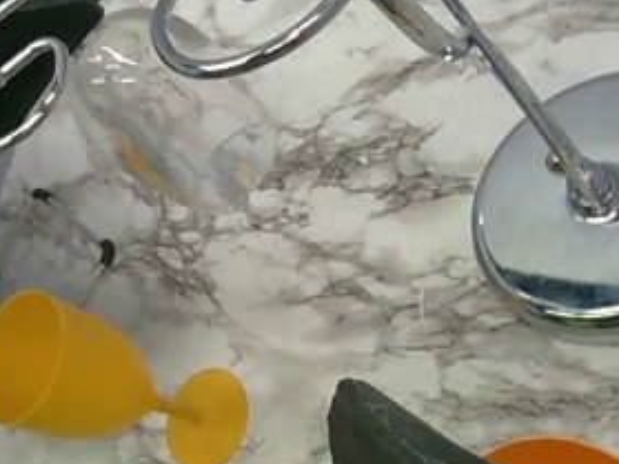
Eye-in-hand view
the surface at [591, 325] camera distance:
0.459 m
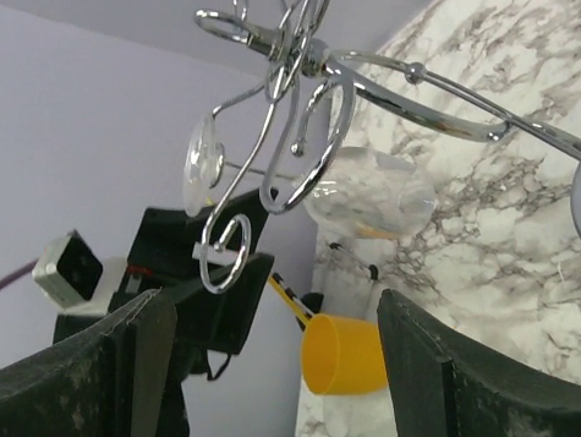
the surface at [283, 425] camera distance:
0.903 m
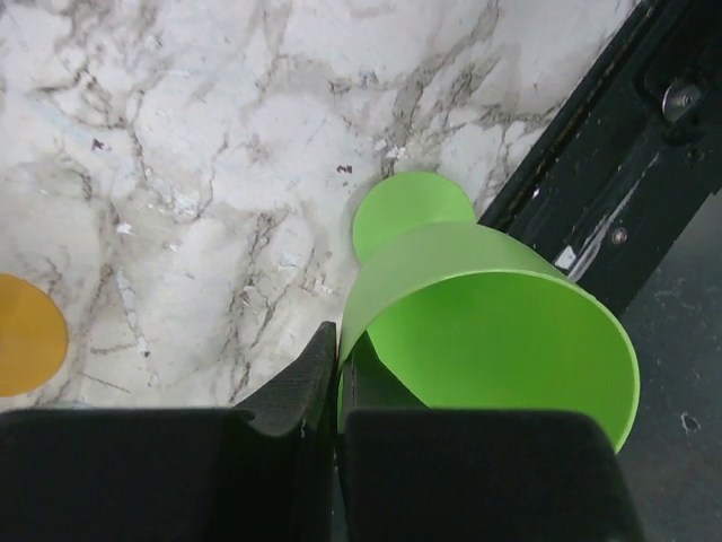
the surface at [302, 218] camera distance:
0.272 m
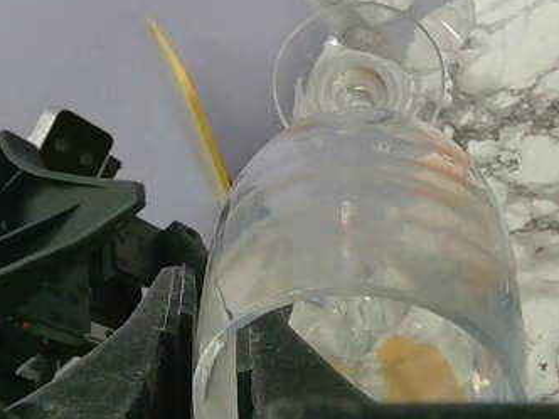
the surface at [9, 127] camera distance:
0.798 m
